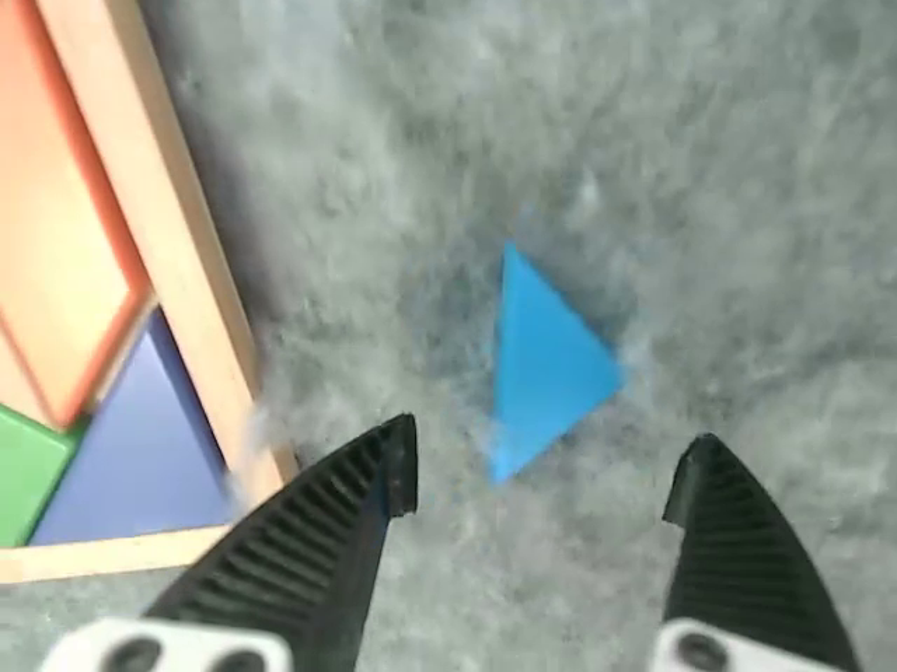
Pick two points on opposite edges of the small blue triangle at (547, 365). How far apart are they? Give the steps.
Real size ≈ 2.4 cm
Endpoints: (497, 362), (622, 371)
Apparent size = √((622 - 497)² + (371 - 362)²) = 125 px
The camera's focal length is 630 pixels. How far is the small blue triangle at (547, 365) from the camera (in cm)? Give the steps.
Distance from the camera = focal length × real size / apparent size = 630 × 2.4 / 125 = 12.1 cm
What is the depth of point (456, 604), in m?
0.151
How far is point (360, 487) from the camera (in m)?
0.104
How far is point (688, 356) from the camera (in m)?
0.120
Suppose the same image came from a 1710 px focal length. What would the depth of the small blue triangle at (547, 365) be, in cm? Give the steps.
Distance from the camera = focal length × real size / apparent size = 1710 × 2.4 / 125 = 32.8 cm
